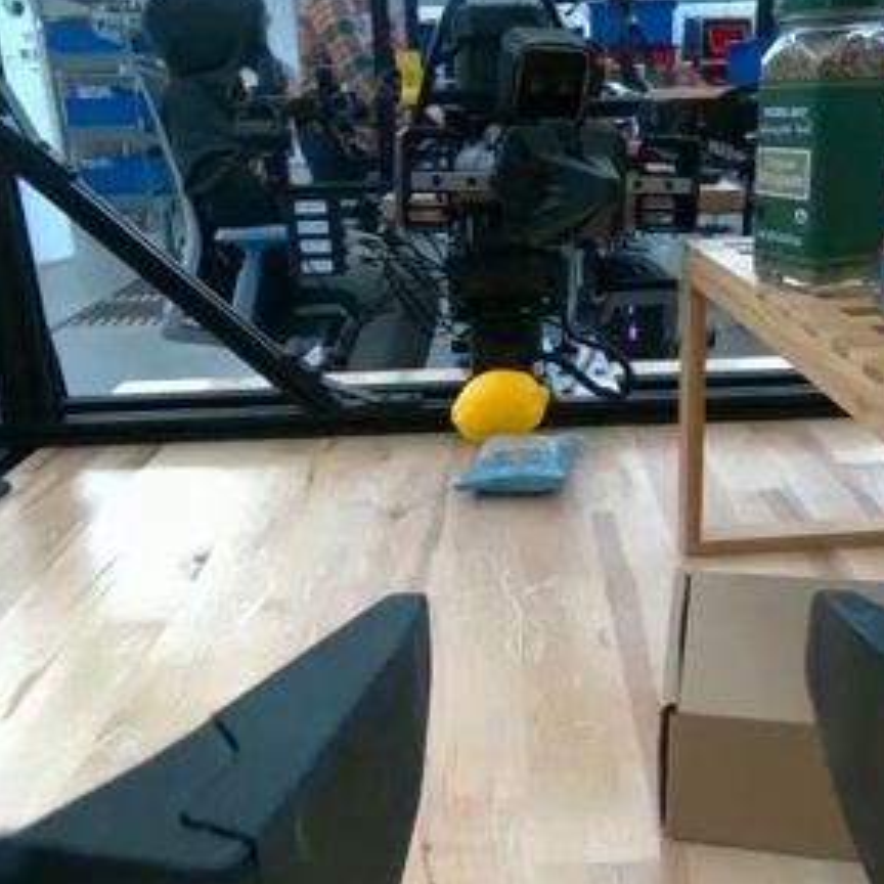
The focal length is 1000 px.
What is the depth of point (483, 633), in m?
0.476
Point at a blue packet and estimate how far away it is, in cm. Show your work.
Location: (523, 465)
Opposite edges: (471, 465), (572, 465)
Size in pixels = 572 - 471 = 101 px
Physical size: about 6.6 cm
Distance = focal length * physical size / size in pixels = 1000 * 6.6 / 101 = 65.3 cm
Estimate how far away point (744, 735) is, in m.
0.320
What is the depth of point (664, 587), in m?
0.514
